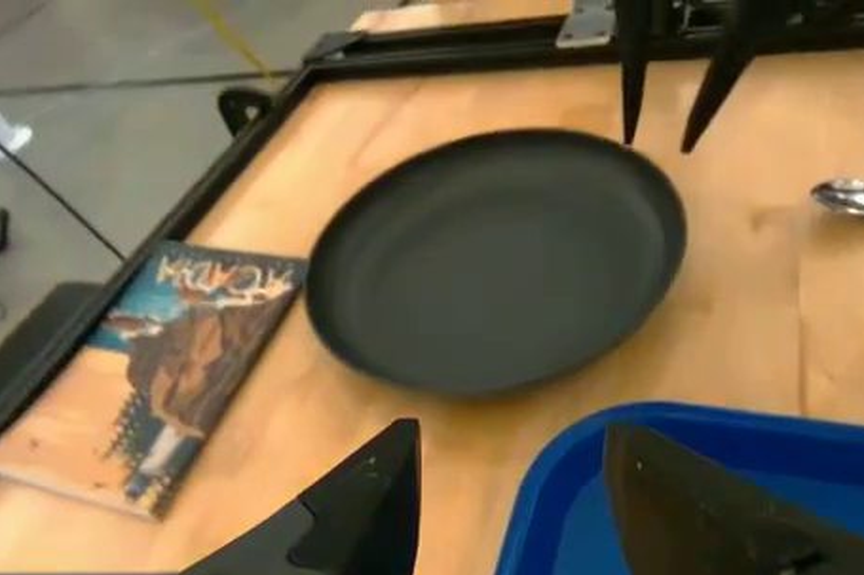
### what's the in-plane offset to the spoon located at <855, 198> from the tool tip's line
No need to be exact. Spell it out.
Right twenty-four centimetres / up one centimetre

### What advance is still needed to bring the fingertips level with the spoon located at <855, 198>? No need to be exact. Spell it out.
Twenty-nine centimetres

